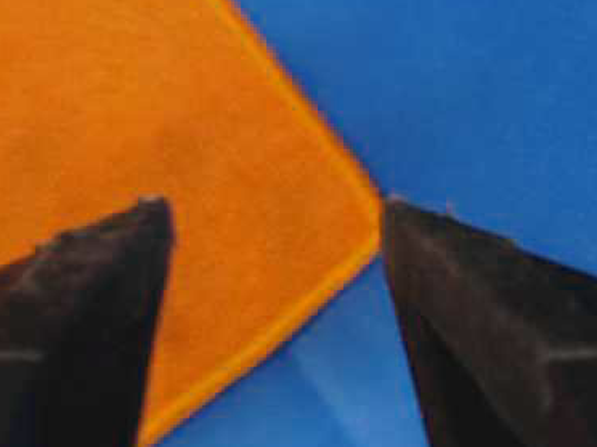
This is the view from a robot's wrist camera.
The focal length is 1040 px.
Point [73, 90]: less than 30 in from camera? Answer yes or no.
yes
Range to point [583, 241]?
10.7 in
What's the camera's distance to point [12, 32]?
11.2 in
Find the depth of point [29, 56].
11.2 in
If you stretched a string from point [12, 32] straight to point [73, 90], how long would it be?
1.0 in
